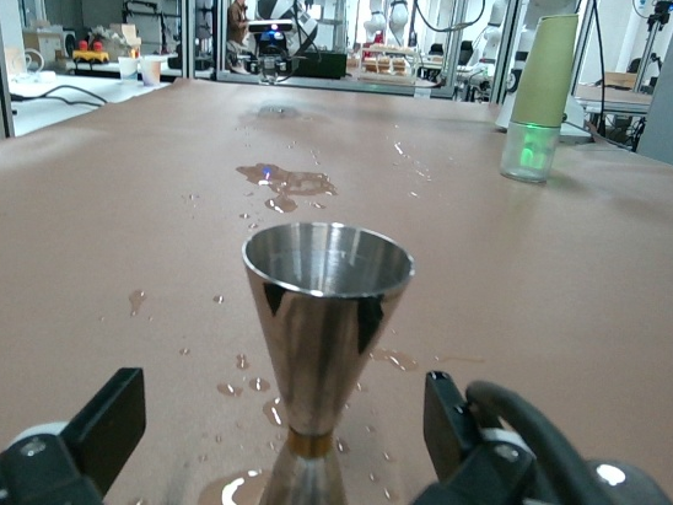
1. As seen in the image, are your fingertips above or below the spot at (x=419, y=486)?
above
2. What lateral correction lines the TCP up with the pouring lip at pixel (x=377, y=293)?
right: 3 centimeters
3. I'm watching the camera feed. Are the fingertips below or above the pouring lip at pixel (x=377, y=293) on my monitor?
below
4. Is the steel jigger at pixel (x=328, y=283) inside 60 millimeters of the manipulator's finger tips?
yes
